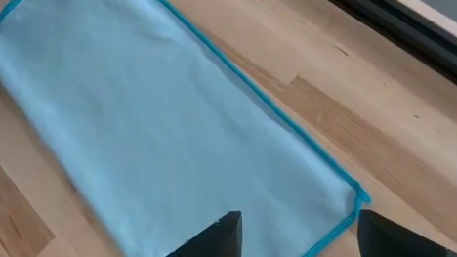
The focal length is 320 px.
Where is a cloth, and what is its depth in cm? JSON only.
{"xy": [180, 149], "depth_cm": 28.0}
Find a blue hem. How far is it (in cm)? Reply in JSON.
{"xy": [361, 198], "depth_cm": 24.5}
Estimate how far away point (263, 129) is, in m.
0.27
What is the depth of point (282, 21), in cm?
28.9
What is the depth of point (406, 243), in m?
0.08
